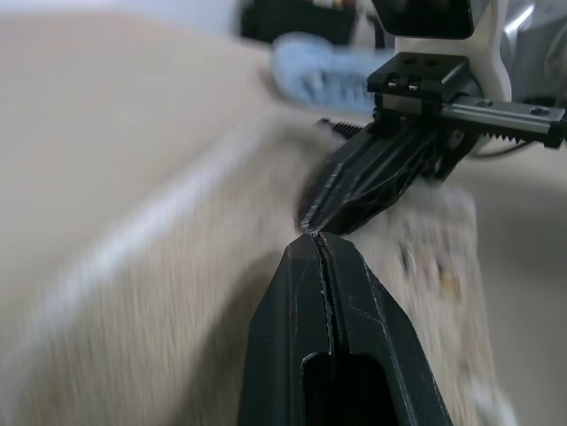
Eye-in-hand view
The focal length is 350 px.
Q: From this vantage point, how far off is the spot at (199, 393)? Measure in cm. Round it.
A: 8
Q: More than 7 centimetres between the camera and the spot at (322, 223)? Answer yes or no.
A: Yes
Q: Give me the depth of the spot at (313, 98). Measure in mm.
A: 382
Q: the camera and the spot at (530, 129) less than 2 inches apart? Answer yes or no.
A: No
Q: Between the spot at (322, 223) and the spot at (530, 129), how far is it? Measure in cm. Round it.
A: 9
